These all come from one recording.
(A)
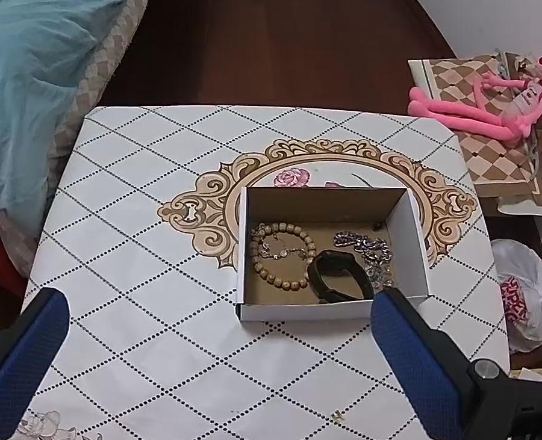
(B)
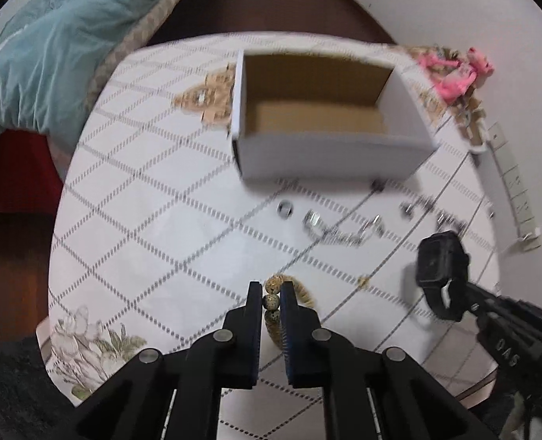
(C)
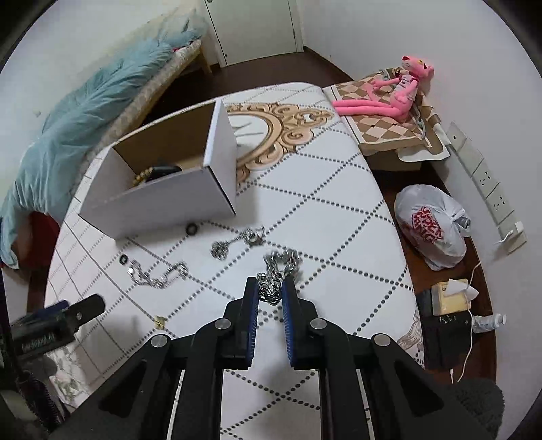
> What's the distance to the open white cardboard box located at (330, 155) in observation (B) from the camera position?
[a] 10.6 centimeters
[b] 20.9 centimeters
b
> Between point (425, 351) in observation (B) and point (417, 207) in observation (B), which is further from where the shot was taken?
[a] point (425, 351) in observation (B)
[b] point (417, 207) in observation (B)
b
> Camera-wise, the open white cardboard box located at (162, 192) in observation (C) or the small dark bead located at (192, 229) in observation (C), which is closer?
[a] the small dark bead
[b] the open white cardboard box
b
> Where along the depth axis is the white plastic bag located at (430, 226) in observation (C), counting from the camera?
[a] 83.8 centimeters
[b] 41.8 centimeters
b
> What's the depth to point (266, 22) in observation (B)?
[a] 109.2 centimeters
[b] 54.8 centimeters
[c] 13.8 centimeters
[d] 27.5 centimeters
a
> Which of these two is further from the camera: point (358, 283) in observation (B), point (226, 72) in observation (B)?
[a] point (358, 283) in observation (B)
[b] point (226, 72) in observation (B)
b
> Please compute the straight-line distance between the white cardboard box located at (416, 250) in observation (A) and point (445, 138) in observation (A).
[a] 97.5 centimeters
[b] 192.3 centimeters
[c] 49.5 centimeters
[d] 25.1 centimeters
d
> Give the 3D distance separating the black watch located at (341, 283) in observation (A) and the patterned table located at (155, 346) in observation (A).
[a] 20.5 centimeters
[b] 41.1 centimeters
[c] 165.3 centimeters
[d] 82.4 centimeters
a
